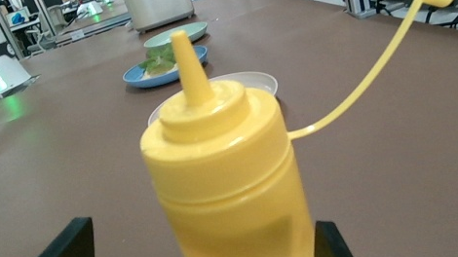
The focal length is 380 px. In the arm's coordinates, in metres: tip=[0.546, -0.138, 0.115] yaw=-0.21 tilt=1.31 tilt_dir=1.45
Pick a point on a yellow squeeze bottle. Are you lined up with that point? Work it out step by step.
Yellow squeeze bottle: at (217, 153)
Where the gripper would land, going straight down: (207, 229)
Error right in the picture: about 0.020 m
Error up in the picture: about -0.015 m (measured in the arm's xy plane; from this camera angle, the point appears above the landing spot)
Picture right, in the arm's axes = (cos(yaw), sin(yaw)) = (cos(-0.21), sin(-0.21)) = (0.978, -0.208)
Picture up, in the arm's axes = (-sin(yaw), cos(yaw)) = (0.208, 0.978)
Move = error right * picture right + error up * picture up = 0.020 * (0.978, -0.208) + (-0.015) * (0.208, 0.978) = (0.016, -0.019) m
Target = tip + move = (0.546, -0.138) + (0.016, -0.019) = (0.562, -0.157) m
Length of the move = sqrt(0.016^2 + (-0.019)^2) = 0.025 m
Lined up (within 0.02 m)? 0.025 >= 0.02, so no
